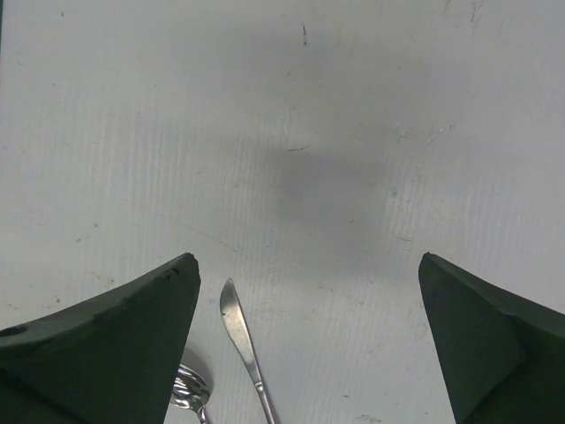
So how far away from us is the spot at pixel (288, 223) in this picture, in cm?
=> It's 24.8 cm away.
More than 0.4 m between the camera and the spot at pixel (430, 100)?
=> No.
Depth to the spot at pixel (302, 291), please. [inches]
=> Approximately 10.0 in.
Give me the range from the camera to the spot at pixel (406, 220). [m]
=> I'd estimate 0.239 m.
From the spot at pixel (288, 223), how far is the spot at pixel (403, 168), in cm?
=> Approximately 8.2 cm.
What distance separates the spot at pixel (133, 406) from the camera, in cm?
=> Estimated at 9.8 cm.
